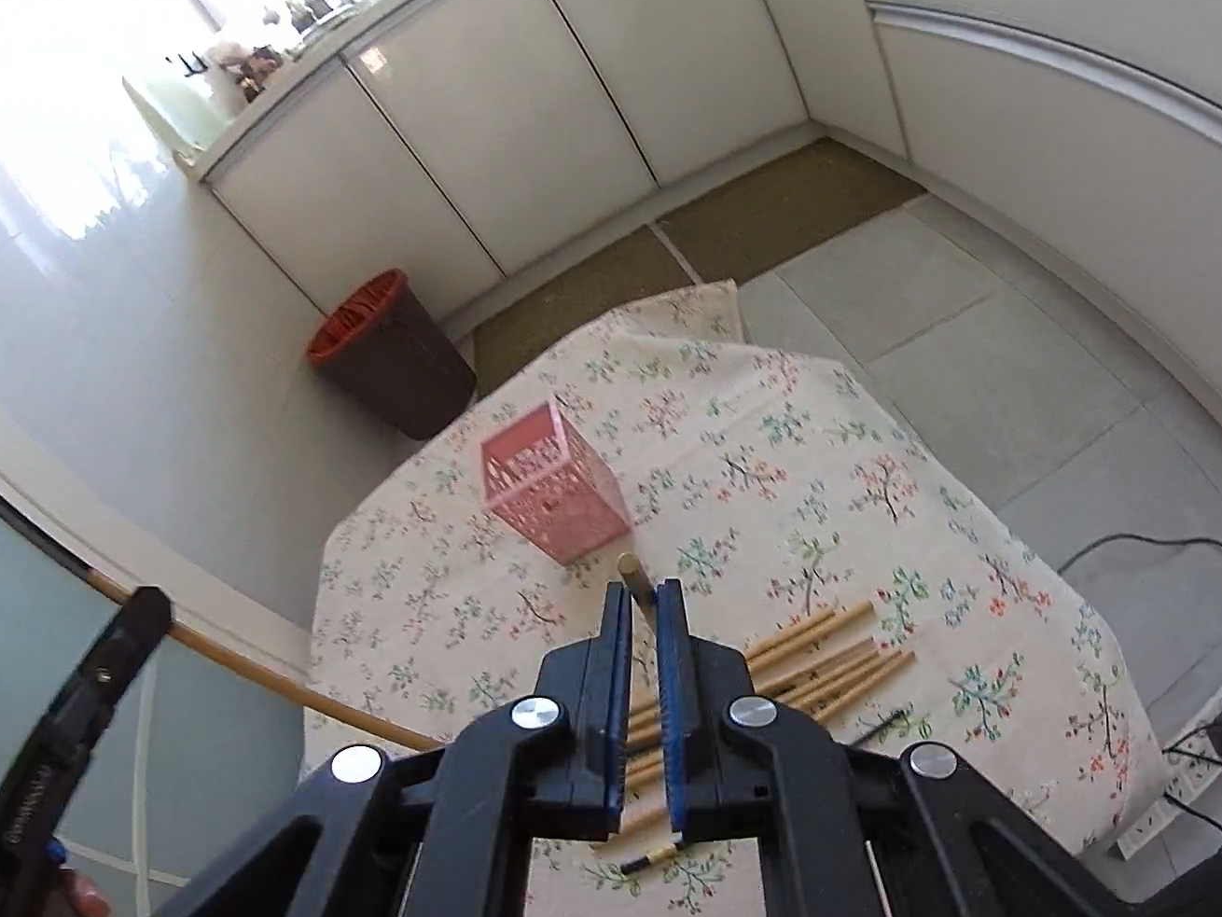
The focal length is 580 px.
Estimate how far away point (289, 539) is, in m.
0.78
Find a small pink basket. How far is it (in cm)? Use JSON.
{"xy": [548, 481], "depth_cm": 39.5}
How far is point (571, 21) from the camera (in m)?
0.88
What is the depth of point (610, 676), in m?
0.09
